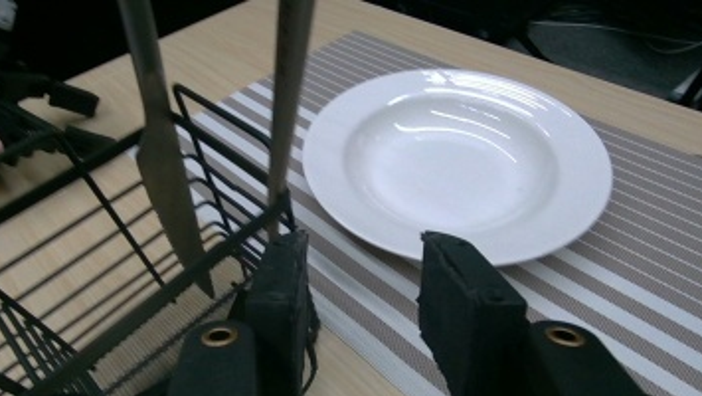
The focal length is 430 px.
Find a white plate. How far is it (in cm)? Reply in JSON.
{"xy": [449, 153], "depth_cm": 34.4}
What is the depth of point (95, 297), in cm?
28.5
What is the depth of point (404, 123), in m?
0.361
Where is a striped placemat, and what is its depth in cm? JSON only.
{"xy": [643, 282], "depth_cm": 26.5}
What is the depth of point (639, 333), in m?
0.245
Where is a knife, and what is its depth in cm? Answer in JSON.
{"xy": [157, 155], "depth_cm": 18.7}
